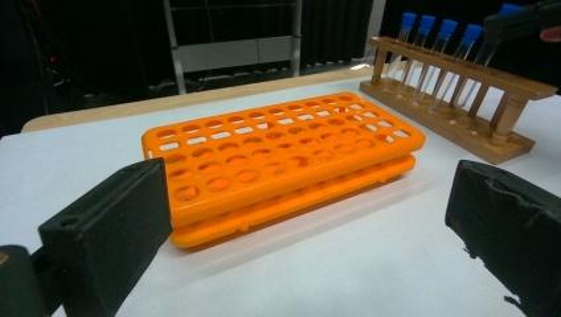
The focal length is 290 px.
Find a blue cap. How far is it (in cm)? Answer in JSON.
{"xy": [449, 24], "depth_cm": 34.7}
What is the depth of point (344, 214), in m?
0.25
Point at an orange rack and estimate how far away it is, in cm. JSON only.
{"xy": [263, 161], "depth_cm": 23.1}
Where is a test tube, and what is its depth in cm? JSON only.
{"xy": [408, 19], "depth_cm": 38.5}
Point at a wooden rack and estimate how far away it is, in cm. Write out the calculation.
Pixel: (487, 138)
Endpoints: (442, 134), (464, 61)
Size in pixels = sqrt((464 - 442)^2 + (134 - 61)^2) = 76 px
Real size ≈ 9.0 cm
Distance from the camera = focal length * real size / size in pixels = 290 * 9.0 / 76 = 34.3 cm
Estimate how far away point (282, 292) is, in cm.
19.2
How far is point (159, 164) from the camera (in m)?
0.08
